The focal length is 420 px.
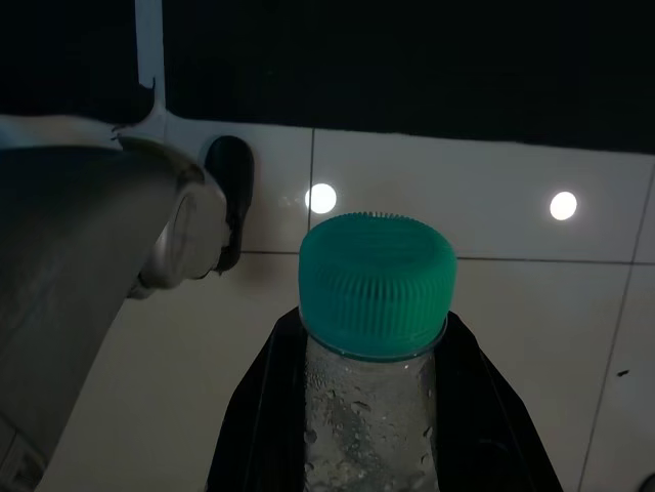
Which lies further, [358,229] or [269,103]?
[269,103]

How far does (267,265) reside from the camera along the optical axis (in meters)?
0.589

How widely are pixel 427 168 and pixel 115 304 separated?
0.507 m

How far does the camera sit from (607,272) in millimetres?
674

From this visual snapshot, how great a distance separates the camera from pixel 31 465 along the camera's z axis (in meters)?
0.120

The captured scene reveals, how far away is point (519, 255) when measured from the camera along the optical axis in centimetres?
65.5

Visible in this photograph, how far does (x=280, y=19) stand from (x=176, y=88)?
16.1 centimetres

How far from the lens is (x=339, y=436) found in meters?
0.078

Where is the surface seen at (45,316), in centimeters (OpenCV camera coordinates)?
(-8.2, 2.2, 12.0)

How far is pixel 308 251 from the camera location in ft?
0.244

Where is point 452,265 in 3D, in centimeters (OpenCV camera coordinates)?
(2.2, 0.4, 7.4)

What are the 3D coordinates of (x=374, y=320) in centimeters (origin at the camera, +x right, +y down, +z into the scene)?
(0.8, 1.3, 6.9)

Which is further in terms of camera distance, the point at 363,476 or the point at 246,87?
the point at 246,87

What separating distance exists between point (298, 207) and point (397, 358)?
0.528m

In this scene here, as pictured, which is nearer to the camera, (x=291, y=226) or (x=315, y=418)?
(x=315, y=418)

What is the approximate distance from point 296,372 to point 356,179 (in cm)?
53.1

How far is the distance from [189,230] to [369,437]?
8.12 inches

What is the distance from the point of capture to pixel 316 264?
0.072 m

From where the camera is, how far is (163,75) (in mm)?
534

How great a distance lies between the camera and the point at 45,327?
0.120m
